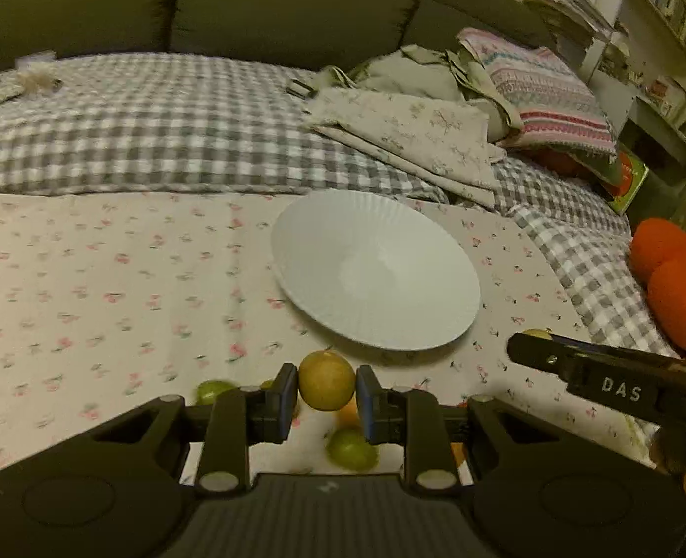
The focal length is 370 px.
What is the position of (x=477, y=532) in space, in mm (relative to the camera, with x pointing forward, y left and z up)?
(46, -22, -41)

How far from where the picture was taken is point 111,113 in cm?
38.2

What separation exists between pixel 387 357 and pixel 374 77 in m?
0.612

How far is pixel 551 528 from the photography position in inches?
1.68

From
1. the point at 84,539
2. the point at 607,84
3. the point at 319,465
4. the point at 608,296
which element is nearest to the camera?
the point at 84,539

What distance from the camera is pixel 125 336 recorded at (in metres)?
0.264

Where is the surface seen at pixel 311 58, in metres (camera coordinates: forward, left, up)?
(0.770, 0.071, 0.528)

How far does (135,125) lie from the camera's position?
0.385 m

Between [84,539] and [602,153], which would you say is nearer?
[84,539]

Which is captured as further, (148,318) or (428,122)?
(428,122)

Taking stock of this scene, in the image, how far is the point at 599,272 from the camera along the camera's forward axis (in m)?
0.422

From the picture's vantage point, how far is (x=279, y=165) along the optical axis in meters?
0.439

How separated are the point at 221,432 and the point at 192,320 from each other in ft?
0.780

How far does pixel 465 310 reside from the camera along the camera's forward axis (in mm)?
338

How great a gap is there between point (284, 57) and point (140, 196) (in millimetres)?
585

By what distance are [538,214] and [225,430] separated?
0.566 metres

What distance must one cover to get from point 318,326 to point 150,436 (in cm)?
25.6

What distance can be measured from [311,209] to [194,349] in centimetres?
19.1

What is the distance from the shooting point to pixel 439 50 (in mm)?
843

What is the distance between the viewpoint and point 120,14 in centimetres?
59.6

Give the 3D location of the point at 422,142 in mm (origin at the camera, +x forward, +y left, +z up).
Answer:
(570, -131, 224)

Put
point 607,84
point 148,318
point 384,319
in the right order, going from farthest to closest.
1. point 607,84
2. point 384,319
3. point 148,318

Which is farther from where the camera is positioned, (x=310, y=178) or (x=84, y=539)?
(x=310, y=178)
